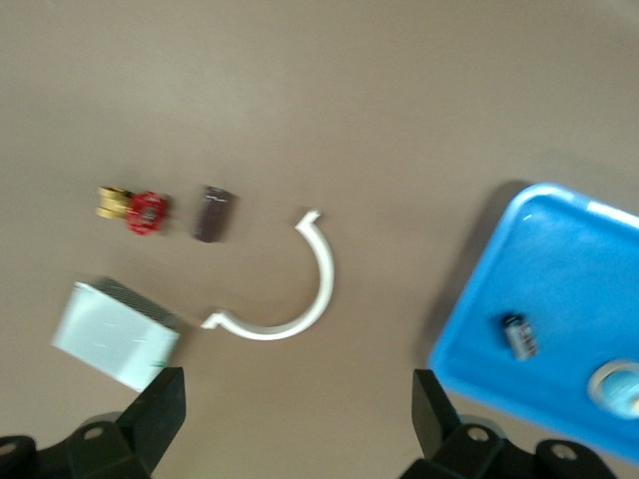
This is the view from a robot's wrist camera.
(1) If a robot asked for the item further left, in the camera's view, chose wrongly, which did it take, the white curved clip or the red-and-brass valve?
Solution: the white curved clip
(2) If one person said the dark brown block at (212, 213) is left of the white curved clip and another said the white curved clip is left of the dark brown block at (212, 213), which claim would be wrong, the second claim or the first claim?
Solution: the second claim
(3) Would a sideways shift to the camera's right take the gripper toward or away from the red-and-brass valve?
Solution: away from
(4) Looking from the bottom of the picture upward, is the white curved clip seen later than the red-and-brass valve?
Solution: no
